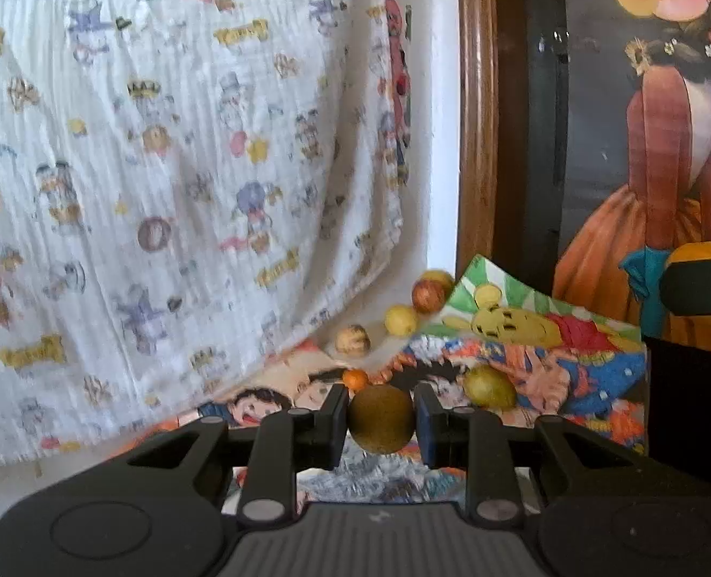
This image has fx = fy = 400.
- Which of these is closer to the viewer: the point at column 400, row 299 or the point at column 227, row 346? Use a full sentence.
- Between the point at column 400, row 299 and the point at column 227, row 346, the one closer to the camera is the point at column 227, row 346.
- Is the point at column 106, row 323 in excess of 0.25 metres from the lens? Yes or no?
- Yes.
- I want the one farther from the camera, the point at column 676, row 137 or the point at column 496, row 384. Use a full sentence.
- Of the pair the point at column 676, row 137 and the point at column 496, row 384, the one farther out is the point at column 676, row 137.
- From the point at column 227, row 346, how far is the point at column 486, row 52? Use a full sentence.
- The distance separating the point at column 227, row 346 and the point at column 486, row 52 is roughly 0.680 metres.
